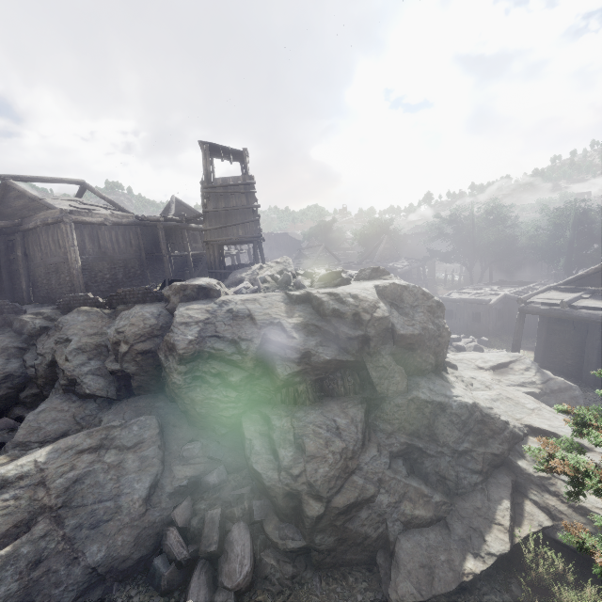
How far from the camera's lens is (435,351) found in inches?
461

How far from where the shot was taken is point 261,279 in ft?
45.6

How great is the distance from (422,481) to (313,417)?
3.64 meters

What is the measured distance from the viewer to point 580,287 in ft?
54.2

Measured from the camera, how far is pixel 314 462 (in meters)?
7.91

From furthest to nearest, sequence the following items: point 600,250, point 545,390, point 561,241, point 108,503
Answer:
point 561,241
point 600,250
point 545,390
point 108,503

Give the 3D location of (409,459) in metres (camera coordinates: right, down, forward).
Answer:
(3.32, 4.85, 9.21)

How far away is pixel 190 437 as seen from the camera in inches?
402

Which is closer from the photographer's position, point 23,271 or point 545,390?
point 545,390

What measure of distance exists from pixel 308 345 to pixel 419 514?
5.37m

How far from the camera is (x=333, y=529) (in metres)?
7.56

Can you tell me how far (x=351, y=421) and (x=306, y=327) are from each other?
3.32 metres

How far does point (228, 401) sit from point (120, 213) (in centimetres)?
1894

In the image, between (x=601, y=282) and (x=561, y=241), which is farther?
(x=561, y=241)

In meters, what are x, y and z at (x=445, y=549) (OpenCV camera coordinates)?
(3.47, 5.98, 7.23)

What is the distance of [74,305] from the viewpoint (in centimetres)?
1603

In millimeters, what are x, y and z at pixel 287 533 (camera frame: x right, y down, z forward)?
(-344, 5870, 7590)

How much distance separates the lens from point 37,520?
7.18 metres

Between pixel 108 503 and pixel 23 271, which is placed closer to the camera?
pixel 108 503

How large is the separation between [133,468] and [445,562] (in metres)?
8.52

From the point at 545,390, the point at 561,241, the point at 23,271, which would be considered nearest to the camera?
the point at 545,390

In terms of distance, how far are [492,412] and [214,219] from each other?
17.7m

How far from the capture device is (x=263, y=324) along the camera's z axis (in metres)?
10.3
